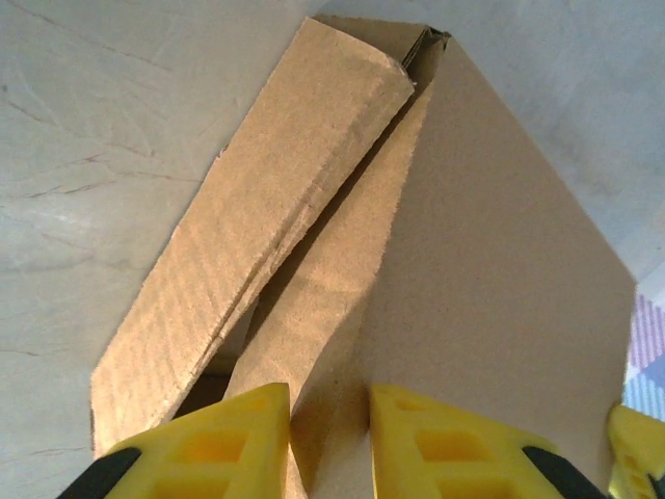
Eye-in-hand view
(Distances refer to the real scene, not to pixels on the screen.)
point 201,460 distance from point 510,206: 108 mm
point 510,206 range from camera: 125 mm
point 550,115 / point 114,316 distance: 228 mm
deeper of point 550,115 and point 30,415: point 550,115
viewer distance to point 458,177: 103 mm
